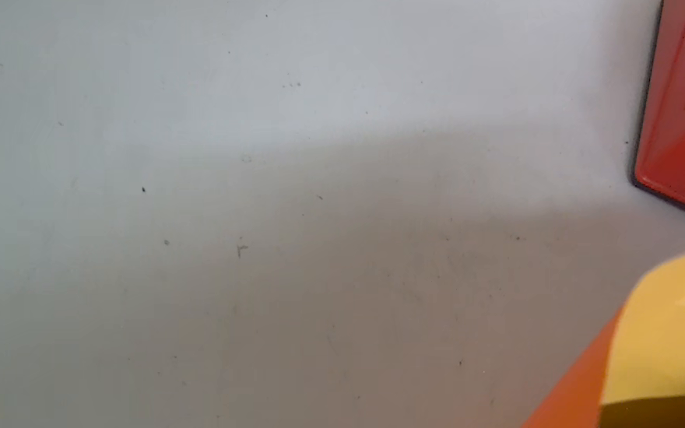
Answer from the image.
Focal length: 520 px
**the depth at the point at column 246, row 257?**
about 25.1 centimeters

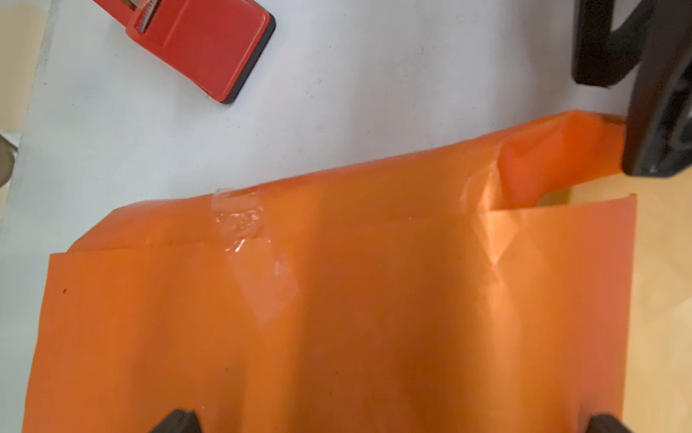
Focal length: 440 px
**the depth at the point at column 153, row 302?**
about 17.2 centimeters

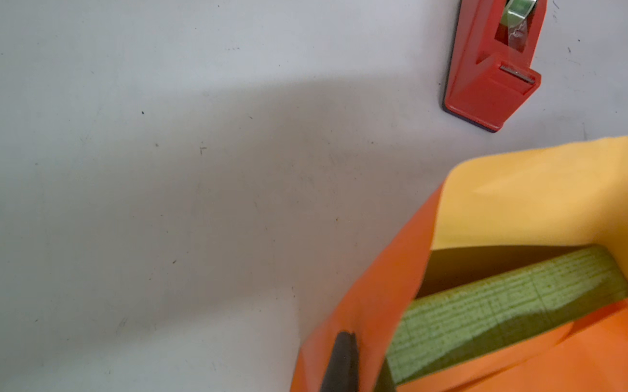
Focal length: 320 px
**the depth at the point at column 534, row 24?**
about 25.0 centimeters

